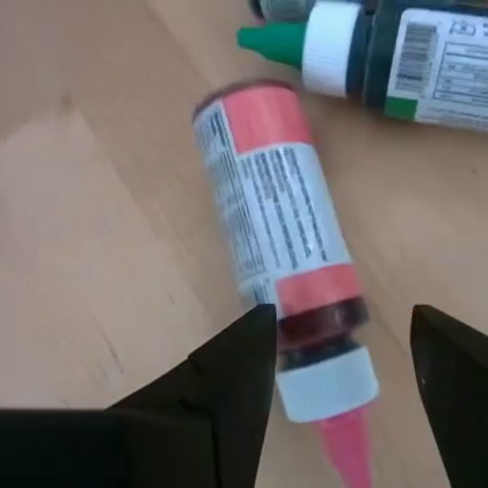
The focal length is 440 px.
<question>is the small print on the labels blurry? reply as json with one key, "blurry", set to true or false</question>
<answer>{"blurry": true}</answer>
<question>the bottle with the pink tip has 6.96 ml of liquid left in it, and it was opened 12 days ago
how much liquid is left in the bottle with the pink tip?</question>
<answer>6.96 ml</answer>
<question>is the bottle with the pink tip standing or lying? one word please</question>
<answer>lying</answer>
<question>From the wrist camera view, how far is the pink food-colouring bottle near (273, 231) from the fingertips?</question>
<answer>32 mm.</answer>
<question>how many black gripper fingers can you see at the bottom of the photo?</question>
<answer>two</answer>
